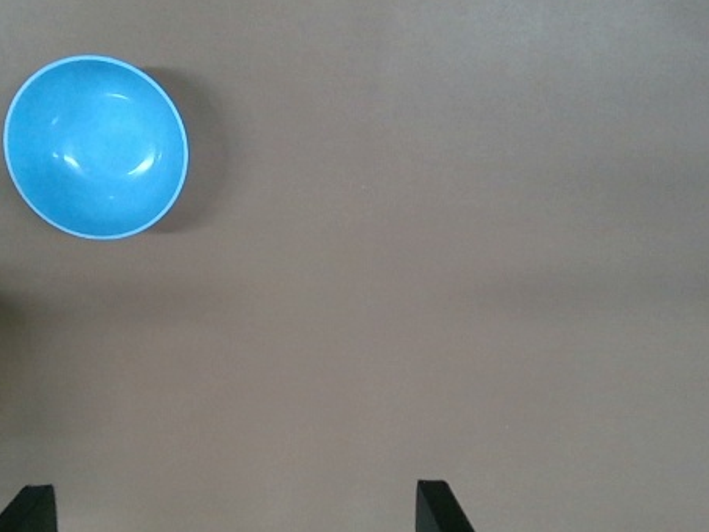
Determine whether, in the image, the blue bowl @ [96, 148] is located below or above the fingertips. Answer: In the image, the blue bowl @ [96, 148] is above the fingertips.
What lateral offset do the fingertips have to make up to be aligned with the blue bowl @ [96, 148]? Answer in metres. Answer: For the blue bowl @ [96, 148]: 0.14 m left.
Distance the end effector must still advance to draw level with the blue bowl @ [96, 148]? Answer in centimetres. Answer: The blue bowl @ [96, 148] is 33 cm ahead.
